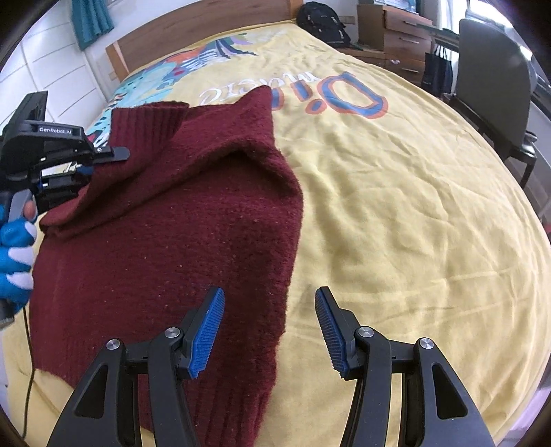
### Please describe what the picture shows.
A dark red garment is spread out on a bed with a pale yellow patterned cover, with black robotic grippers at the left and bottom of the view and a chair and wooden furniture in the background.

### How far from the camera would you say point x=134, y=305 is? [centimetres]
16 centimeters

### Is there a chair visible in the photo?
Yes, there is.

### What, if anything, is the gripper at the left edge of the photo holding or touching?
The dark red garment.

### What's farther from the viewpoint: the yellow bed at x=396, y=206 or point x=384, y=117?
point x=384, y=117

